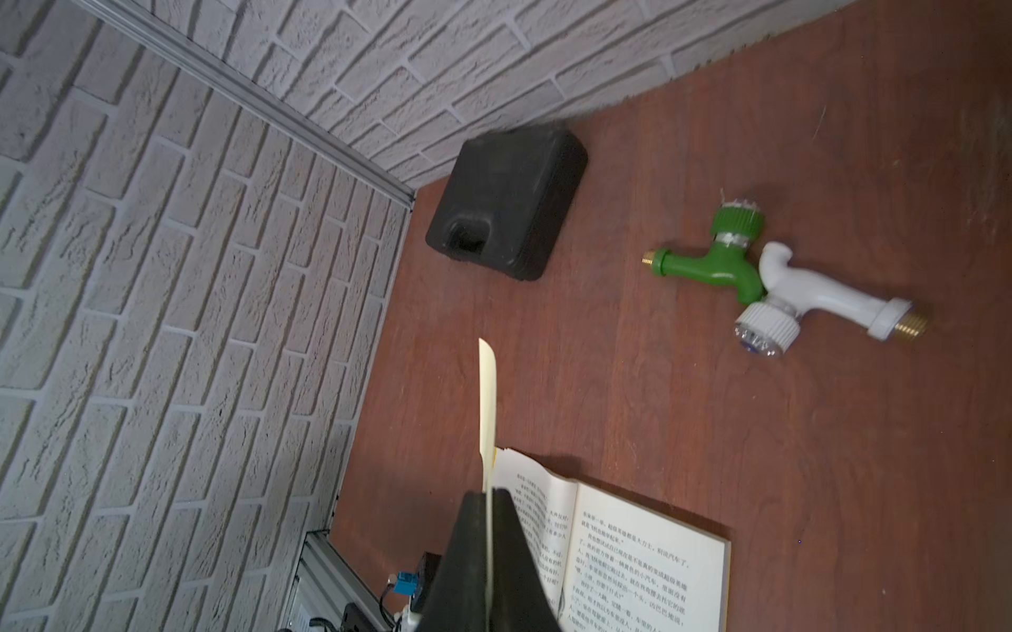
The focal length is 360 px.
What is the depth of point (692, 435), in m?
0.324
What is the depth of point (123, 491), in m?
0.550
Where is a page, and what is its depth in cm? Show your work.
Location: (644, 571)
Edges: (569, 557), (724, 577)
Apparent size = sqrt((724 - 569)^2 + (577 - 557)^2) = 156 px
Real size ≈ 13.6 cm
Distance from the camera = focal length * real size / apparent size = 360 * 13.6 / 156 = 31.4 cm
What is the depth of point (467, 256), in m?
0.550
